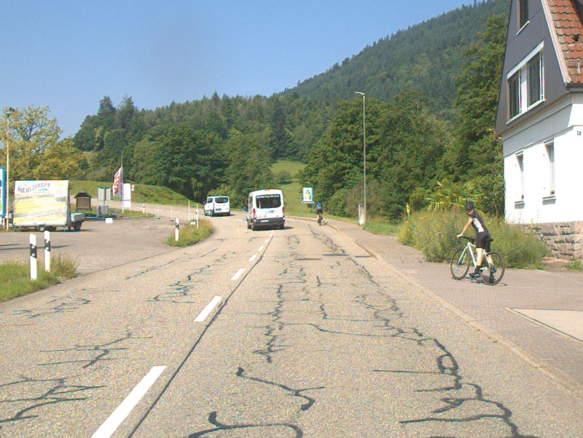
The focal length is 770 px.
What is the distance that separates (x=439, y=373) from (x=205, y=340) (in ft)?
9.66

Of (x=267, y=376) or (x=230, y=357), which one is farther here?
(x=230, y=357)

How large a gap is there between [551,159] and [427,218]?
4786mm

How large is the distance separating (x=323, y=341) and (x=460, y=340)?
159 centimetres

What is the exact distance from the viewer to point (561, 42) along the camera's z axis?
21.9 meters

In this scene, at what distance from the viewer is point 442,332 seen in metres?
9.43

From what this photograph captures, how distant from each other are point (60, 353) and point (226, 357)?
1940mm

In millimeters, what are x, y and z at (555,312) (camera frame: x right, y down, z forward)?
(3792, 1282, 10973)

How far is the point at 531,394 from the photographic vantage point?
6.37m

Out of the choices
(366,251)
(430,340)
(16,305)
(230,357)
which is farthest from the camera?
(366,251)

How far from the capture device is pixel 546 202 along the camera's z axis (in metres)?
24.4

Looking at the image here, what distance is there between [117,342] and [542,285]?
9798mm

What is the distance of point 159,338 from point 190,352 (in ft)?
3.40

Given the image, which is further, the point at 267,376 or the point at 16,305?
the point at 16,305

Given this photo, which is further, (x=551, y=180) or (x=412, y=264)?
(x=551, y=180)

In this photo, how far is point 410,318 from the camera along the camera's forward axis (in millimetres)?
10542

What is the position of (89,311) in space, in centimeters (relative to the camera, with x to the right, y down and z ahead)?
(-301, 132, 1156)

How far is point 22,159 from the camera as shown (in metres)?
71.4

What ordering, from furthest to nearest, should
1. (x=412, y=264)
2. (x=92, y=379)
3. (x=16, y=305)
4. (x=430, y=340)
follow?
(x=412, y=264) > (x=16, y=305) > (x=430, y=340) > (x=92, y=379)

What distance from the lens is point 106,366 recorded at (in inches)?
297

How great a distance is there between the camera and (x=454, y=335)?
9.24 meters

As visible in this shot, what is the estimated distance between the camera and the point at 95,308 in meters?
11.9

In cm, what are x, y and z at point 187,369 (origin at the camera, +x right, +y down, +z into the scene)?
(-99, 136, 737)
